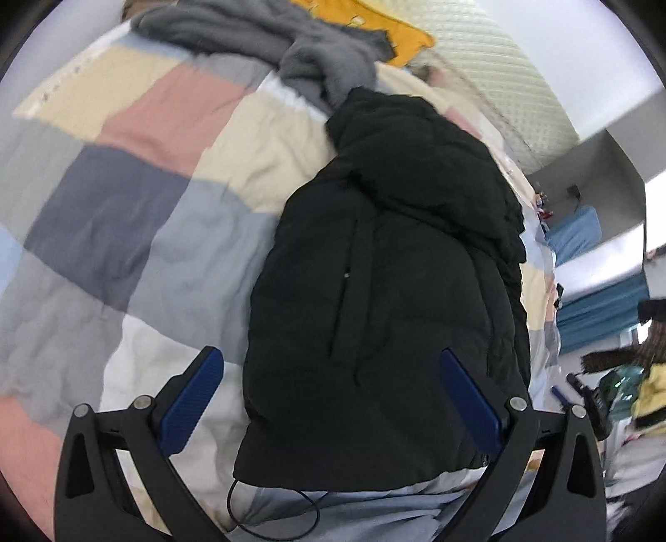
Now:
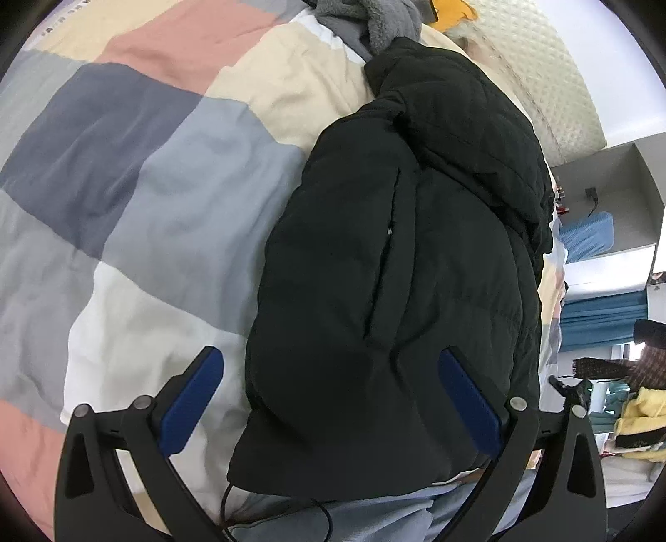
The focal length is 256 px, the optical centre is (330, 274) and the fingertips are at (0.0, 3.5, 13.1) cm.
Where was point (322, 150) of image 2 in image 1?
[286, 219]
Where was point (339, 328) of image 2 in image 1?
[307, 353]
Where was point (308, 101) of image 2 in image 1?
[277, 169]
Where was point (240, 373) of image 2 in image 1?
[240, 394]
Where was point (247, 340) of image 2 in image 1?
[243, 368]
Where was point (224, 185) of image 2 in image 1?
[216, 253]
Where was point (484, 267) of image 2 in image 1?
[439, 289]
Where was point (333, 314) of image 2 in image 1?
[301, 343]
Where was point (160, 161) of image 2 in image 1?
[165, 237]
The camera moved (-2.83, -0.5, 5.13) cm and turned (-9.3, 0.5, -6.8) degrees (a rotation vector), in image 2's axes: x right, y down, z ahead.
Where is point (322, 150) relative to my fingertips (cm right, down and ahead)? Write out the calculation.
In image 1: (286, 219)
Lens distortion: small
Corrected for the turn = (286, 219) rotated by (9.3, -0.5, 6.8) degrees = (291, 168)
Disparity in x = 291 - 322 = -31 px
Pixels from centre = 291 - 330 = -39 px
Depth = (focal length * move right - pixels from centre * move ahead) / disparity = (256 * (-2.83) - (-39) * 5.13) / (-31) = (-724.48 - (-200.07)) / (-31) = -524.41 / (-31) = 16.9 cm
Right of the camera ~ -0.5 cm
Down from the camera ~ -8.8 cm
From the fingertips = (right, down, depth) - fingertips = (-0.5, -8.8, 16.9) - (0.0, 3.5, 13.1) = (-0.5, -12.3, 3.8) cm
Would closing now pinch that exact spot? no
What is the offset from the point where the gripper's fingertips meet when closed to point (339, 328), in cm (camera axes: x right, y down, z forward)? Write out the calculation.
In image 1: (307, 353)
Lens distortion: small
Corrected for the turn = (307, 353) rotated by (9.3, -0.5, 6.8) degrees = (299, 306)
Disparity in x = 299 - 339 = -40 px
Pixels from centre = 299 - 330 = -31 px
Depth = (focal length * move right - pixels from centre * move ahead) / disparity = (256 * (-2.83) - (-31) * 5.13) / (-40) = (-724.48 - (-159.03)) / (-40) = -565.45 / (-40) = 14.1 cm
Right of the camera = (x - centre x) * depth / focal length = (339 - 330) * 14.1 / 256 = 0.5 cm
Down from the camera = (y - centre y) * depth / focal length = (328 - 274) * 14.1 / 256 = 3.0 cm
From the fingertips = (right, down, depth) - fingertips = (0.5, 3.0, 14.1) - (0.0, 3.5, 13.1) = (0.5, -0.5, 1.0) cm
Would closing now pinch that exact spot? maybe
